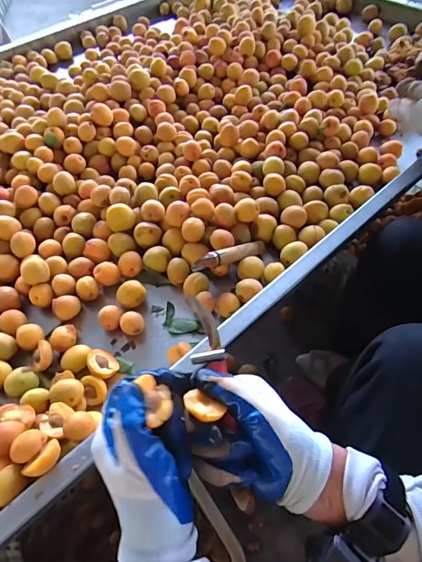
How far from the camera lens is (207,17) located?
1065mm

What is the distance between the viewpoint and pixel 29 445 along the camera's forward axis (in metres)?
0.411

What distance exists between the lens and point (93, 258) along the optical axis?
2.003 ft

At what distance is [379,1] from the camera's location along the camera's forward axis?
1.090 meters

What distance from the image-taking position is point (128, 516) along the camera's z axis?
0.284 meters

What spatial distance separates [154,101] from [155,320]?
497 mm

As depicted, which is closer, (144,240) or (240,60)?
(144,240)

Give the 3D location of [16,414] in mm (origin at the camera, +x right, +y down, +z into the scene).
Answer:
(-229, 158, 451)

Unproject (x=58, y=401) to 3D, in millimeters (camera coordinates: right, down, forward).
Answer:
(-187, 148, 469)

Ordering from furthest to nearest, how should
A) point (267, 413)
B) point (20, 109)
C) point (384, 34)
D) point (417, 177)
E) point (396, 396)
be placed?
point (384, 34) > point (20, 109) > point (417, 177) > point (396, 396) > point (267, 413)

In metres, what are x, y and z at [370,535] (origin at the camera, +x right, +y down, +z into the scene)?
(0.128, 0.204, 0.306)

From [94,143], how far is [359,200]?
51.1 centimetres

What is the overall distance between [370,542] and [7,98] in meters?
1.068

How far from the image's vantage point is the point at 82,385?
0.486 metres

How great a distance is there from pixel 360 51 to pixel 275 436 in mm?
974

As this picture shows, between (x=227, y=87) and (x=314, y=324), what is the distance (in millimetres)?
619

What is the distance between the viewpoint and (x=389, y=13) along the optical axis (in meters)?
1.082

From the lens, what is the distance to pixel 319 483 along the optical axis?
0.316 metres

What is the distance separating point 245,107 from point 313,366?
0.606 metres

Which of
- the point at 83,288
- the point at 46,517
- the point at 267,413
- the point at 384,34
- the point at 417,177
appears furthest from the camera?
the point at 384,34

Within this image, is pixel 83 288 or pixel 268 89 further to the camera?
pixel 268 89

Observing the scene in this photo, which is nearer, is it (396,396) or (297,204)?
(396,396)

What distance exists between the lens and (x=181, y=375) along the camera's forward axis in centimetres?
36.2
